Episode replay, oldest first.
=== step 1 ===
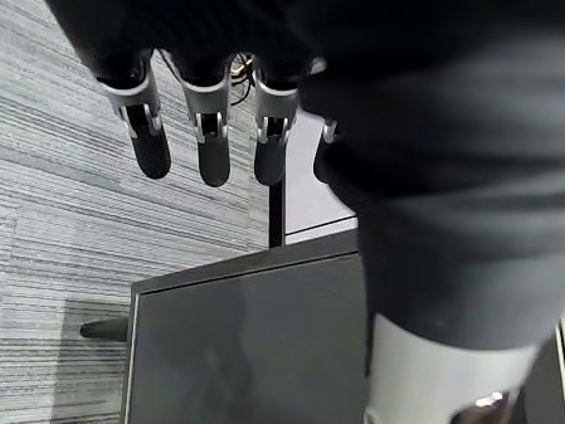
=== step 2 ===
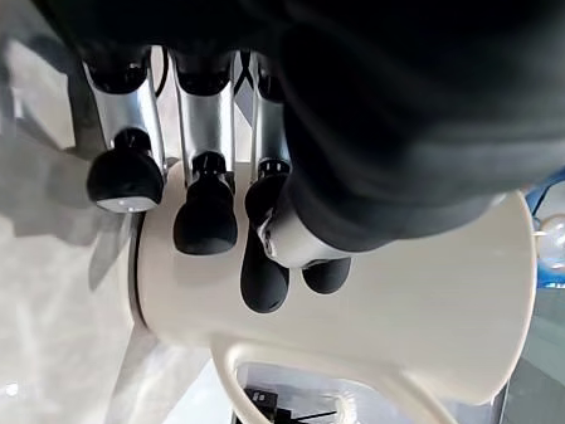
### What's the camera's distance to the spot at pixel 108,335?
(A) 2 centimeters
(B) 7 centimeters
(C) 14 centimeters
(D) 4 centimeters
C

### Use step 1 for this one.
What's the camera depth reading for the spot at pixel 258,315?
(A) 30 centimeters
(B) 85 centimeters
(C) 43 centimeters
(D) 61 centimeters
A

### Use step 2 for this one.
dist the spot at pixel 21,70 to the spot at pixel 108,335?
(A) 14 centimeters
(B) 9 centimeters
B

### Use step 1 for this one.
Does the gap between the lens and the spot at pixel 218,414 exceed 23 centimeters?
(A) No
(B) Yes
B

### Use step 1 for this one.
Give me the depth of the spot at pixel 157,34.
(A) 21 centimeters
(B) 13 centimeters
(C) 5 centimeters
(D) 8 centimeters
D

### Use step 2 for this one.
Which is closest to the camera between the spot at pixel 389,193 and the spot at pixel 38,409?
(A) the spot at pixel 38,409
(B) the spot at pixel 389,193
B

